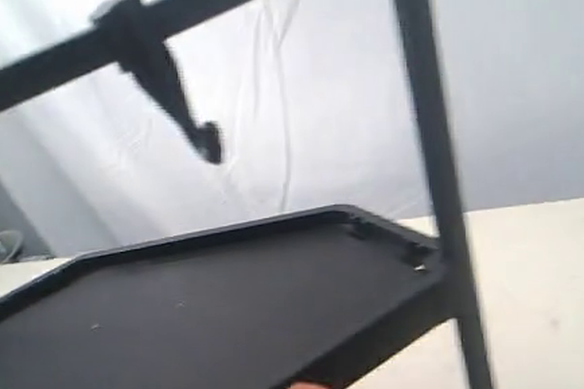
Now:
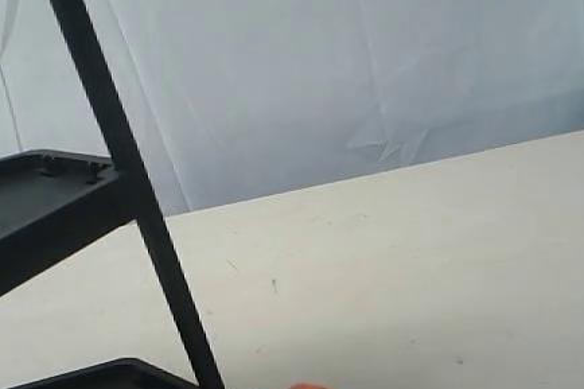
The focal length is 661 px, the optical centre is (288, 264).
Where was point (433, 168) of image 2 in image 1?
out of view
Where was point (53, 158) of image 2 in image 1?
[364, 221]
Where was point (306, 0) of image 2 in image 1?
out of view
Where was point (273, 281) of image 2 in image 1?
[556, 322]
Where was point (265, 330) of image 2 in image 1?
[548, 385]
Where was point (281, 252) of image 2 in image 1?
[565, 283]
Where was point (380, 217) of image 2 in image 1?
out of view
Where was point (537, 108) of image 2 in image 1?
out of view
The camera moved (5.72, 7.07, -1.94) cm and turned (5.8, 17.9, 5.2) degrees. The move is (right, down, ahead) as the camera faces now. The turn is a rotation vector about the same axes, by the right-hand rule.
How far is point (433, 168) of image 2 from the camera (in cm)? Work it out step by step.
Match in image 1: out of view, so can't triangulate
Estimated depth ≈ 66.5 cm
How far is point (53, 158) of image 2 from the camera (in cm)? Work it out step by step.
Match in image 1: (364, 221)
Lens distortion: small
Without the rotation = (364, 221) rotated by (-5.8, -17.9, -5.2) degrees = (154, 291)
Parallax in y = 291 - 158 = 133 px
Pixels from centre = 291 - 264 = 27 px
Depth = (focal length * move down - pixels from centre * move ahead) / parallax = (661 * 7.07 - 27 * (-1.94)) / 133 = (4673.27 - (-52.38)) / 133 = 4725.65 / 133 = 35.5 cm
